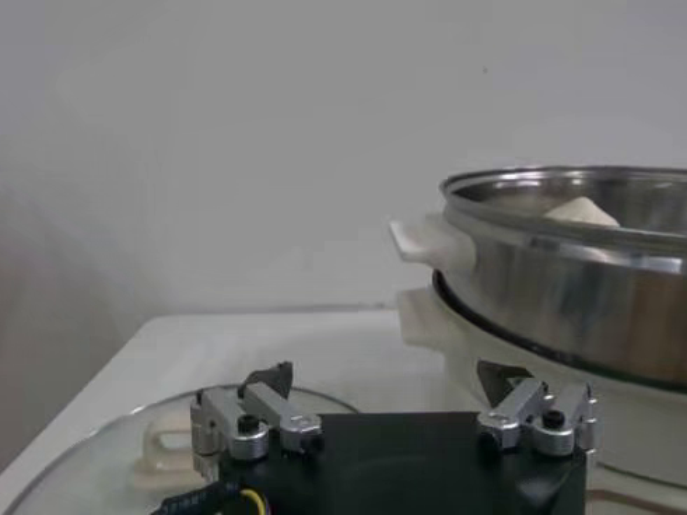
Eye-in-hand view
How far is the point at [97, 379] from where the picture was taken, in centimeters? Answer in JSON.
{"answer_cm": 50.2}
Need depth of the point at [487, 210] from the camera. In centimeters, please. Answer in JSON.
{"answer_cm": 25.3}
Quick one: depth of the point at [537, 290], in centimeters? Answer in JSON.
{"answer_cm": 23.1}
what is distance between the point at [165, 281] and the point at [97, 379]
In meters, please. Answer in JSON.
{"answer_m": 0.188}
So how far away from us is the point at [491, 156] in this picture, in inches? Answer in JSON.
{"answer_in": 24.0}
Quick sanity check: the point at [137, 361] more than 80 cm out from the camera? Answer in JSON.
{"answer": false}
